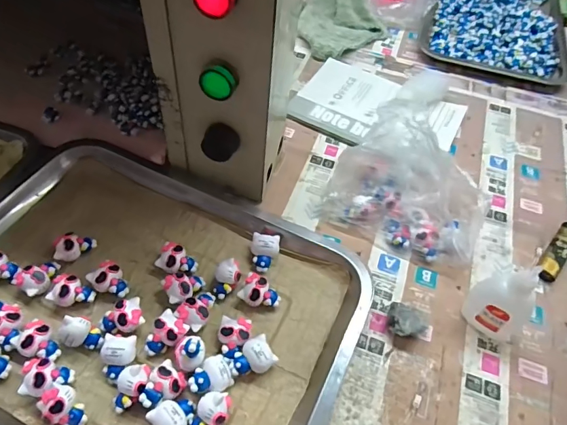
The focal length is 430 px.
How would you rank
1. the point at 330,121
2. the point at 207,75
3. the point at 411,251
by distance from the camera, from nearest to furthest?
the point at 207,75 < the point at 411,251 < the point at 330,121

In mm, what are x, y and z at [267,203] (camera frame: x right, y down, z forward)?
(-17, -10, 446)

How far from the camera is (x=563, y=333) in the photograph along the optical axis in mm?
386

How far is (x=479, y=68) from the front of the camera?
24.50 inches

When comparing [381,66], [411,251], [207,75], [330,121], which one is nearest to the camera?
[207,75]

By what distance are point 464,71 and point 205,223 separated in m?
0.453

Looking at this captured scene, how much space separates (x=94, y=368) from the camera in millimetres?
329

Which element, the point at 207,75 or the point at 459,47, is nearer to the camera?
the point at 207,75

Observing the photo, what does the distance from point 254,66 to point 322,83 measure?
26.1 centimetres

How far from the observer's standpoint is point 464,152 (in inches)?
20.50

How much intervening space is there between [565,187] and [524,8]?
0.343 meters

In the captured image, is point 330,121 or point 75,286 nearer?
point 75,286

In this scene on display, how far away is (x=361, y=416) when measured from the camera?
1.080 feet

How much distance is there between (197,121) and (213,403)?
0.236 meters

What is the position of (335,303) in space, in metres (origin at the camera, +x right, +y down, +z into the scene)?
(0.045, 0.080, 0.378)

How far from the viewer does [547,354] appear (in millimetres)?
375

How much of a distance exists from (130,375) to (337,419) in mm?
157

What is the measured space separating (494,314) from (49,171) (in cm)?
43.6

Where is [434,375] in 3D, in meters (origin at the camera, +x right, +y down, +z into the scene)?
(0.123, 0.133, 0.355)

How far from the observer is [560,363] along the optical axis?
371 millimetres

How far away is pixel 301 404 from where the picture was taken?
1.066 ft

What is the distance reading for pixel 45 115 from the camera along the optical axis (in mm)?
474
